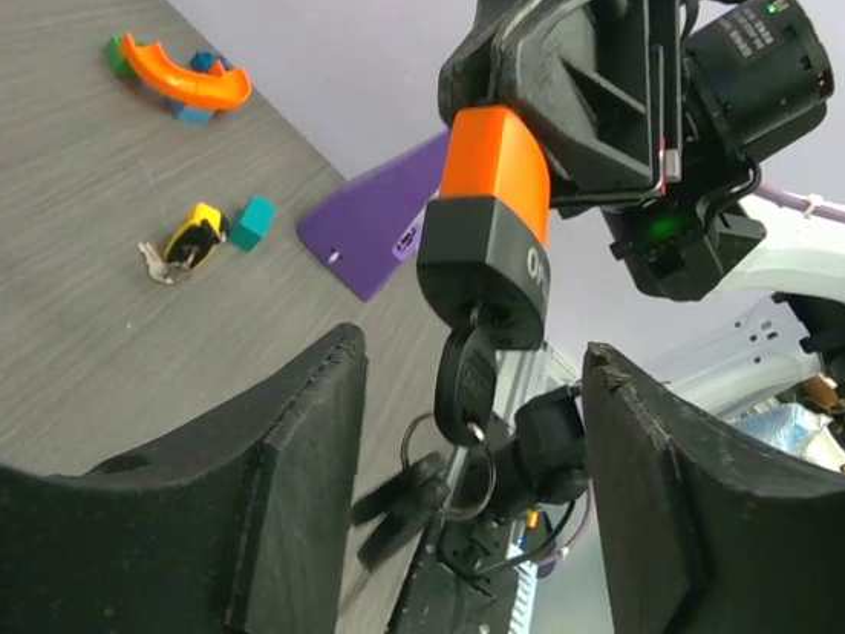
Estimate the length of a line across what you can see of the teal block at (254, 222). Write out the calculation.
True span ≈ 5.3 cm
Edge pixels: (239, 248), (268, 201)
Span in the image = sqrt((268 - 239)^2 + (248 - 201)^2) = 55 px
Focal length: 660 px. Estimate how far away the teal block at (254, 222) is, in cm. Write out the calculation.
Depth = focal length * true span / span in the image = 660 * 5.3 / 55 = 63.6 cm
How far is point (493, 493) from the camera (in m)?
0.62
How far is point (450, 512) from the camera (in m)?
0.60
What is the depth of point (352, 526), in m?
0.52
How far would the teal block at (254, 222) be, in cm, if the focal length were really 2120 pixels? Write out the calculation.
Depth = focal length * true span / span in the image = 2120 * 5.3 / 55 = 204.3 cm
